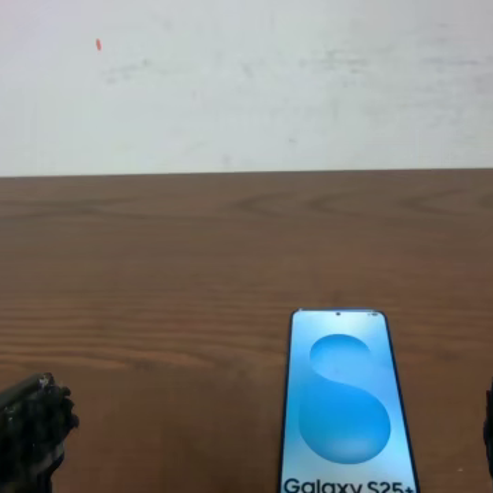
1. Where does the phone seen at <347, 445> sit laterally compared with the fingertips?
It's 3.8 cm right.
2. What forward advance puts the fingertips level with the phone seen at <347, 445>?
It's 10.7 cm.
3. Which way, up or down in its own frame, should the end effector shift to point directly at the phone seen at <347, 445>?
You'd move down.
